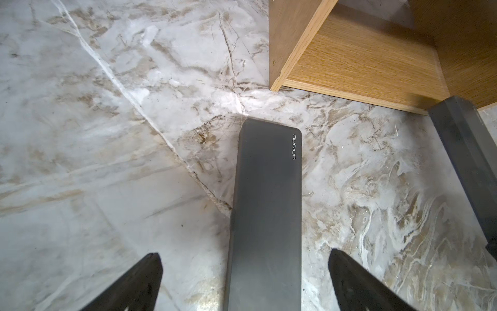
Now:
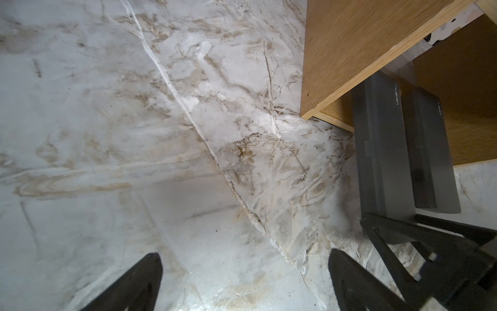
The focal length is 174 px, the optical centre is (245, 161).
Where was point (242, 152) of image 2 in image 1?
[204, 139]
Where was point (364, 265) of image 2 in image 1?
[361, 241]
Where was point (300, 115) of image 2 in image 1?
[269, 87]
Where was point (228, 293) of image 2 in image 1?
[201, 288]
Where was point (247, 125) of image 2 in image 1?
[207, 109]
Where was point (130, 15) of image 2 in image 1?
[64, 14]
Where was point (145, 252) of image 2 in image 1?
[106, 256]
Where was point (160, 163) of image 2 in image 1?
[112, 163]
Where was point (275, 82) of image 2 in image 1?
[236, 56]
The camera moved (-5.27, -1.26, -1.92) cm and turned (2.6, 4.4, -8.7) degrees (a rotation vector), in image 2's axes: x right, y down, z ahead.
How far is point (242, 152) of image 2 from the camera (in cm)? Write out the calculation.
Same point in image 1: (204, 139)
Lens distortion: small
Corrected for the turn = (204, 139) rotated by (-2.6, -4.4, 8.7) degrees = (193, 140)
Parallax in x = 193 - 242 = -49 px
Pixels from centre = 193 - 245 = -52 px
Depth = (focal length * move right - pixels from centre * move ahead) / parallax = (174 * (-5.27) - (-52) * (-1.92)) / (-49) = (-916.98 - 99.84) / (-49) = -1016.82 / (-49) = 20.8 cm
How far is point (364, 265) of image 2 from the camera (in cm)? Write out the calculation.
Same point in image 1: (361, 241)
Lens distortion: small, but non-square pixels can throw off triangulation
Depth: about 23.5 cm
